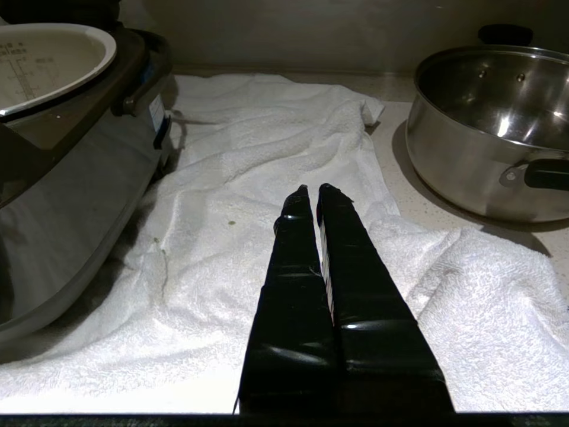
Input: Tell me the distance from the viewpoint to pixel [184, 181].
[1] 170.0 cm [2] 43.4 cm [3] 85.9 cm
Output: 2
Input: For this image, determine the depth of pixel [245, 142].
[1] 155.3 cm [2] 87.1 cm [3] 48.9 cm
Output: 3
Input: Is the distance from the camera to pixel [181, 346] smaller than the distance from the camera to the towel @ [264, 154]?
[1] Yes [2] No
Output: 1
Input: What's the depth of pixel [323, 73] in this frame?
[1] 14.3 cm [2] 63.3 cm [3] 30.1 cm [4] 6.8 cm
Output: 2
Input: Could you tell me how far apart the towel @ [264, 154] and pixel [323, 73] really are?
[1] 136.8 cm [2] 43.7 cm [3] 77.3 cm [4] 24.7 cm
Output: 4
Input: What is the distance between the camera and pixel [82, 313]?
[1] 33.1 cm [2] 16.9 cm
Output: 1
